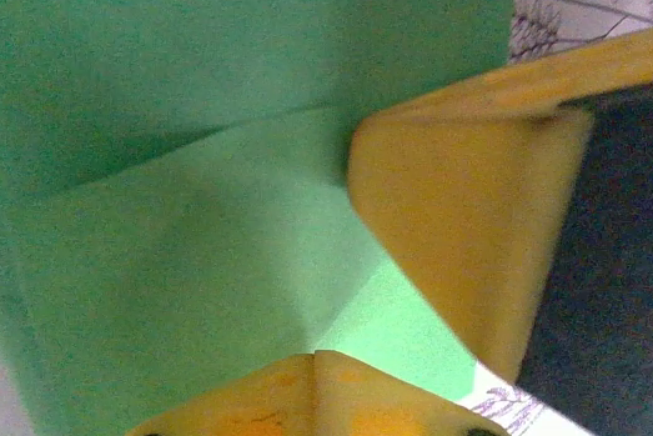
Work out how far left or right the green sheet near (86, 36) is from the claw.
=> 28 mm to the left
How far up or down in the gripper frame must the TCP shift to be aligned with the green sheet near (86, 36)?
=> 64 mm up
